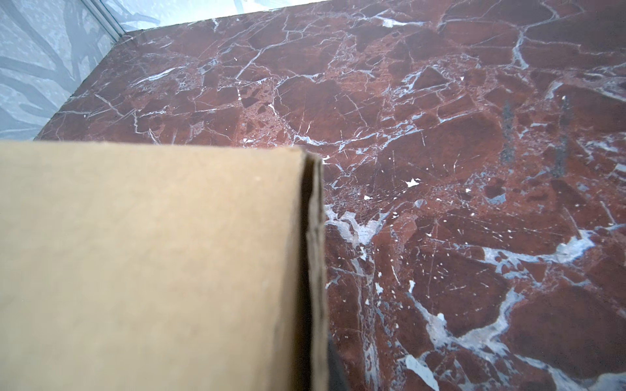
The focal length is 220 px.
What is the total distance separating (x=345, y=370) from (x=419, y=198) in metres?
0.165

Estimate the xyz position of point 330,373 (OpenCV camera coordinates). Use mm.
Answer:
(7, 47, 62)

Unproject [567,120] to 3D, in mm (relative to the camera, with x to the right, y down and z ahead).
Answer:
(279, -76, 235)

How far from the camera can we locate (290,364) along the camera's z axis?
0.195 feet

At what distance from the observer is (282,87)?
355 mm

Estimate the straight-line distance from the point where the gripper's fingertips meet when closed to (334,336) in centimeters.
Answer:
11.8

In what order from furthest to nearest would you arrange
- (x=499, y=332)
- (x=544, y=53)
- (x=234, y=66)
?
(x=234, y=66) > (x=544, y=53) > (x=499, y=332)

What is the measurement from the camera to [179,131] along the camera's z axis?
14.16 inches

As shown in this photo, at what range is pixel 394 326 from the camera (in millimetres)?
185

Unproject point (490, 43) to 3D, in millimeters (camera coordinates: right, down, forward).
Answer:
(256, -198, 305)

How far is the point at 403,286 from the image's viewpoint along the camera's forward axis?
19.7 centimetres

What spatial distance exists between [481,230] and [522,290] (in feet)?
0.167

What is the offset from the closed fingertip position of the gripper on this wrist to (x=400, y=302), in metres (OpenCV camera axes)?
(0.084, 0.036, 0.098)

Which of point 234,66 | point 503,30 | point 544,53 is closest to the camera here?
point 544,53

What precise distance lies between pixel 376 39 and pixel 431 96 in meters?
0.146

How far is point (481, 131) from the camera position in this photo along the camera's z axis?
24.9 centimetres

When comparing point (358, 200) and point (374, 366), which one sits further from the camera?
point (358, 200)

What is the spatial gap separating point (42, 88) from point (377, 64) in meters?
0.739

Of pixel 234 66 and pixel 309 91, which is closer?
pixel 309 91

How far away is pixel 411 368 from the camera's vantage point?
0.564 feet

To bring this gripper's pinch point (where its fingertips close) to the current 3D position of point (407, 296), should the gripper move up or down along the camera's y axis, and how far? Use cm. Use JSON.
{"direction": "down", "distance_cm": 3.1}

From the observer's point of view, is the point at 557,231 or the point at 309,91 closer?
the point at 557,231

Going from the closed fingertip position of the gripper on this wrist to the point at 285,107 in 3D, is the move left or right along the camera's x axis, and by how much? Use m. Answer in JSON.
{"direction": "left", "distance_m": 0.029}

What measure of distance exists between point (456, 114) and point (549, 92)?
101mm

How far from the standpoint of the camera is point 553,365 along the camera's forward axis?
0.515ft

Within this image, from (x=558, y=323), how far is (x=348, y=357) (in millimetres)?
160

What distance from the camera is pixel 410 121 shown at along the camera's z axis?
27.5 cm
